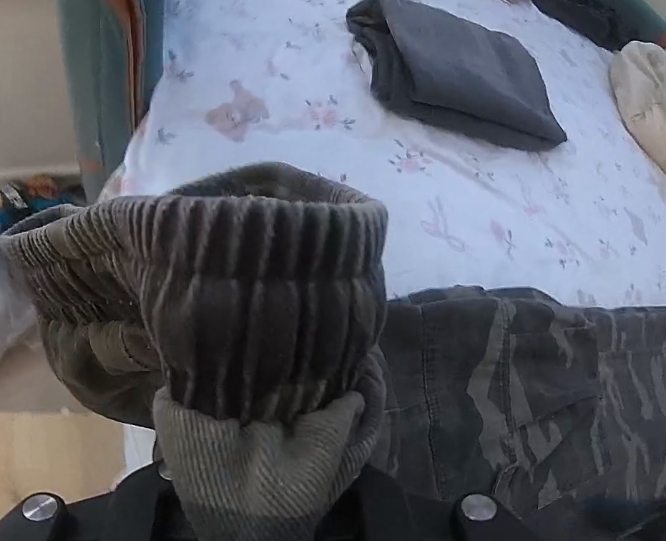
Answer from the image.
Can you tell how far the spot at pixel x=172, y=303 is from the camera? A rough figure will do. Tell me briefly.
The depth is 6 cm.

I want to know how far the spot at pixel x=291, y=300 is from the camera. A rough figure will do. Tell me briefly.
The depth is 6 cm.

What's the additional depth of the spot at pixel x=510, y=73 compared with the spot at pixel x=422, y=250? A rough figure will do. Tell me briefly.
Roughly 13 cm farther from the camera.

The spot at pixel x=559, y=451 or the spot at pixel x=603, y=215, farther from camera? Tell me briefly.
The spot at pixel x=603, y=215, it's more distant.

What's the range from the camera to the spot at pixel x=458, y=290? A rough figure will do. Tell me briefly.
The depth is 35 cm.

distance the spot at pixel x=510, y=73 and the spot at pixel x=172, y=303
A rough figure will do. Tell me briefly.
Approximately 58 cm.

